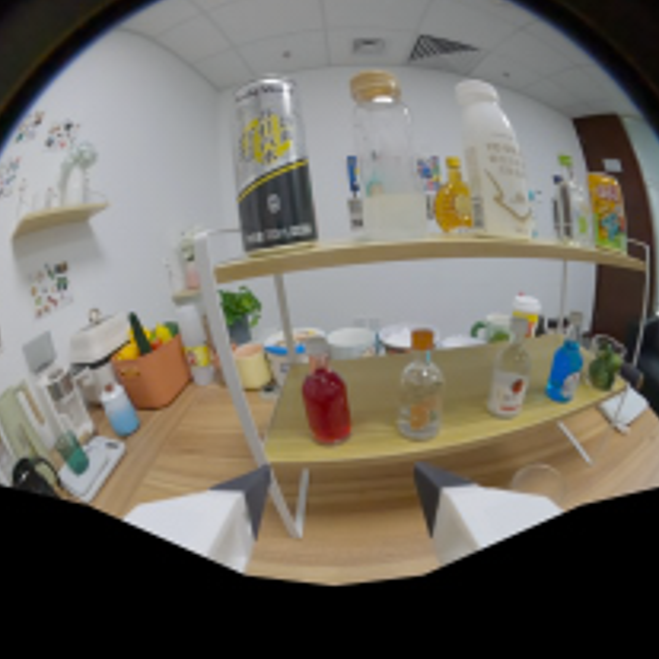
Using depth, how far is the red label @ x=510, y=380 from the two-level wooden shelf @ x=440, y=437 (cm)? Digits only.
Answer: 8.3
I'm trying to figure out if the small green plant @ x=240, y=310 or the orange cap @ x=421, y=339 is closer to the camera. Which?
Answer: orange cap
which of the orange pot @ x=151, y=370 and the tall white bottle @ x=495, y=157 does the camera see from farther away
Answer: orange pot
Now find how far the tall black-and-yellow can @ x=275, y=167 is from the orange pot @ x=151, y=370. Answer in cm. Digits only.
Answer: 58.9
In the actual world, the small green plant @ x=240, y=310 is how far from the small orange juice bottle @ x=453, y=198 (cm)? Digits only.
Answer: 125.1
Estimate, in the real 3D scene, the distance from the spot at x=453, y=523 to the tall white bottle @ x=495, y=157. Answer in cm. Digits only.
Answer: 22.3
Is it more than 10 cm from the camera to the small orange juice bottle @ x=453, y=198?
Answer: yep
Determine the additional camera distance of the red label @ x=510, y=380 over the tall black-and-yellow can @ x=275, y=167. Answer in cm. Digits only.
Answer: 5.5
